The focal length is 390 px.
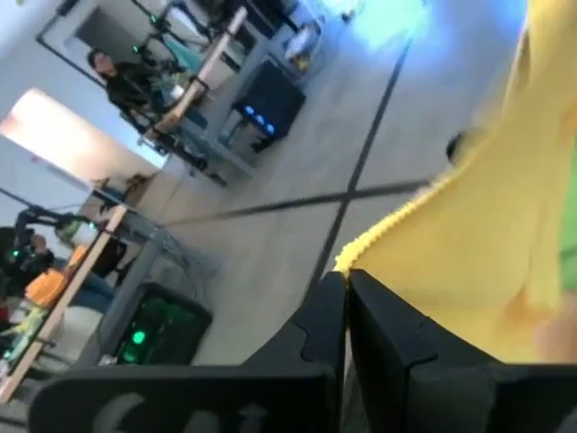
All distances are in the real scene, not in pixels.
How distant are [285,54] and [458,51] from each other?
7.257 ft

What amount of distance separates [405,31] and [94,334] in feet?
9.63

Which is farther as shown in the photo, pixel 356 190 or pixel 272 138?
pixel 272 138

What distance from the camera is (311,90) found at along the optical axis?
11.469ft

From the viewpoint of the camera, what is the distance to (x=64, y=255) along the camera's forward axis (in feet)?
9.47

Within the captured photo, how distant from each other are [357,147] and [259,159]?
4.380 ft

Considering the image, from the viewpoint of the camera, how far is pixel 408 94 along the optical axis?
2311 millimetres

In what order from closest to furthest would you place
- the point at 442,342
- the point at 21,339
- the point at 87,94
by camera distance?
1. the point at 442,342
2. the point at 21,339
3. the point at 87,94

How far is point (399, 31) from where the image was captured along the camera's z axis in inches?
111.09

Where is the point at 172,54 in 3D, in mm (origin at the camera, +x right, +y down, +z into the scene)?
(-991, -1386, 3392)

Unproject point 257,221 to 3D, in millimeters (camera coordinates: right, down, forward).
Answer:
(-224, 41, 2915)

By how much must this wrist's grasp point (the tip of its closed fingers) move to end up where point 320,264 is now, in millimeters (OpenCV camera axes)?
(156, 233, 1966)

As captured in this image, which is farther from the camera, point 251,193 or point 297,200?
point 251,193

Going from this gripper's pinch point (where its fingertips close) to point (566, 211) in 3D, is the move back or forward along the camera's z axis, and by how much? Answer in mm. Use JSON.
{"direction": "forward", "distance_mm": 271}

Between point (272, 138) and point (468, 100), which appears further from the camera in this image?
point (272, 138)

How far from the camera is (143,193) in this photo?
5.77m

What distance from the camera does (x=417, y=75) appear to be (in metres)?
2.35

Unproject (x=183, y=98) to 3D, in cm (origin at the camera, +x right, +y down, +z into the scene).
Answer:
(-81.8, -92.4, 308.9)

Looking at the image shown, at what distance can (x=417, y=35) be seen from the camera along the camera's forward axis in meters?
2.60

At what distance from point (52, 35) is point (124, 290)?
2.38 meters

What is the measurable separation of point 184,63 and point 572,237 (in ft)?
11.23

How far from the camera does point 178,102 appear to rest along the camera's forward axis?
3101mm

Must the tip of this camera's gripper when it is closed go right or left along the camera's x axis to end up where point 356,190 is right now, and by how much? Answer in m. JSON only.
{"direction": "right", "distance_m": 0.368}

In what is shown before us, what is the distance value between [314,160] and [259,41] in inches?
56.65

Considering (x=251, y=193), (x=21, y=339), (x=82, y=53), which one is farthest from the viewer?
(x=82, y=53)

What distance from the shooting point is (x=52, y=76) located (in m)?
3.87

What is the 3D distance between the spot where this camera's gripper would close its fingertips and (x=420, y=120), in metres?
2.15
